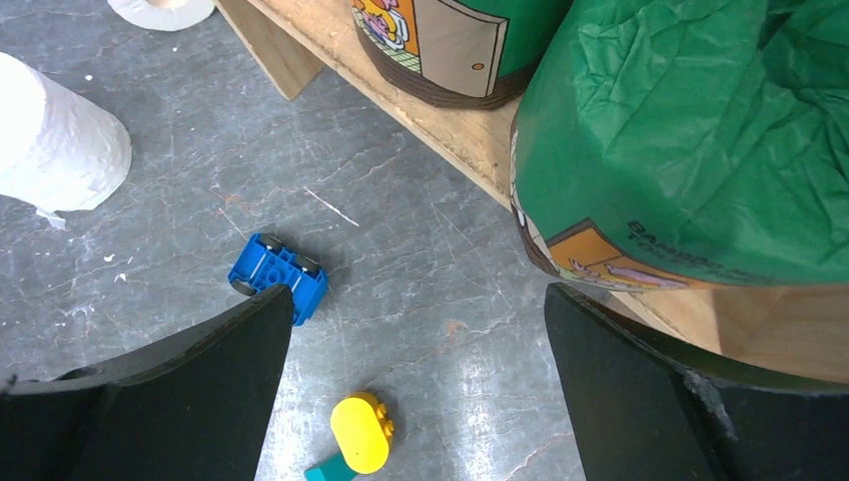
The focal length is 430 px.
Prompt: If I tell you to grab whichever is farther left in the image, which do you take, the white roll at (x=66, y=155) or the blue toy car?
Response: the white roll

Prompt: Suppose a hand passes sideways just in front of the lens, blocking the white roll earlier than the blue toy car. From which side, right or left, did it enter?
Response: left

